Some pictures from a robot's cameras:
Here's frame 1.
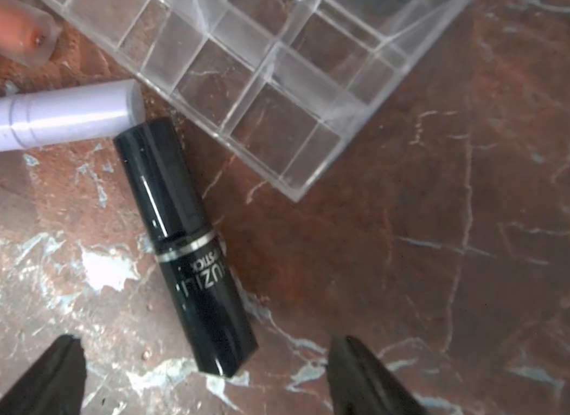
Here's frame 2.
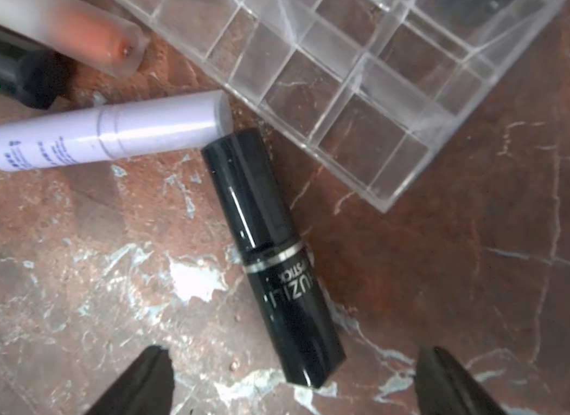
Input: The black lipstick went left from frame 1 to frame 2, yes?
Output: no
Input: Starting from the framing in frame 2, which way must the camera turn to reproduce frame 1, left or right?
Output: right
